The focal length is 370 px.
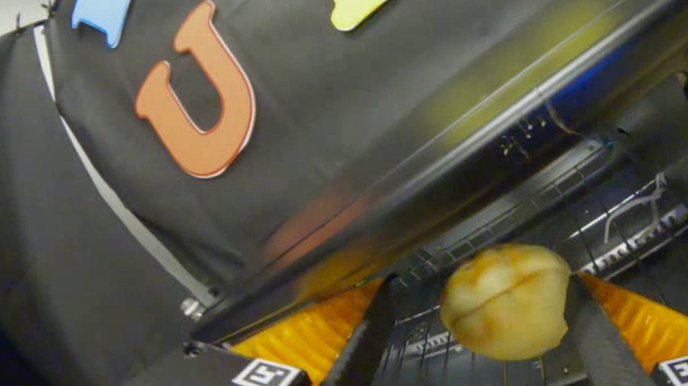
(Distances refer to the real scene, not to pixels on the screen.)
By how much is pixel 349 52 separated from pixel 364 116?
0.11 meters

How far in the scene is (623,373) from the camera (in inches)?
2.61

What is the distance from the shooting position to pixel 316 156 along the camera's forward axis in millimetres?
567

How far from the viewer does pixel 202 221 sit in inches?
29.10

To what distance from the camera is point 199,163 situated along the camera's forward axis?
682 millimetres

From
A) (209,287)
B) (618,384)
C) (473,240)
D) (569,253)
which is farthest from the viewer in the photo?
(209,287)

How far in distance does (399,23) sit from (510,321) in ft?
1.48

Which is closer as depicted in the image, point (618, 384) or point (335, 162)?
point (618, 384)

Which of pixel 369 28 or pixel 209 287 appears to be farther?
pixel 209 287

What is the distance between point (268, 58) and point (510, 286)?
0.54m

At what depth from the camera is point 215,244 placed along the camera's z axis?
75.1cm

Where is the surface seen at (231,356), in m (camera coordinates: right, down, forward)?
(-0.036, 0.052, 0.091)

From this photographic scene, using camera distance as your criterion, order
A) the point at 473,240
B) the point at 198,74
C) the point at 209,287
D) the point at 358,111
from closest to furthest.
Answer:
the point at 473,240 → the point at 358,111 → the point at 198,74 → the point at 209,287

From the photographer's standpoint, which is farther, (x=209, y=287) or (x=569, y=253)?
(x=209, y=287)

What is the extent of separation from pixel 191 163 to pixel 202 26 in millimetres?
290

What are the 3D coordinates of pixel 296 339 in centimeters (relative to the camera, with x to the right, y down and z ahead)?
(-1.9, 5.4, 11.2)

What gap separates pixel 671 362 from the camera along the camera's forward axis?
0.175ft

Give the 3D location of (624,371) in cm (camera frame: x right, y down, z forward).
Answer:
(6.6, 5.9, 6.6)

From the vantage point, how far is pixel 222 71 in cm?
59.3

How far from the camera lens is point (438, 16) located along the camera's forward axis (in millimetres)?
421

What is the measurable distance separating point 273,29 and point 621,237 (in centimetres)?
55.8

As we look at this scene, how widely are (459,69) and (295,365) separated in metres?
0.44

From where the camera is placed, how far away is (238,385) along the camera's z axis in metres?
0.08
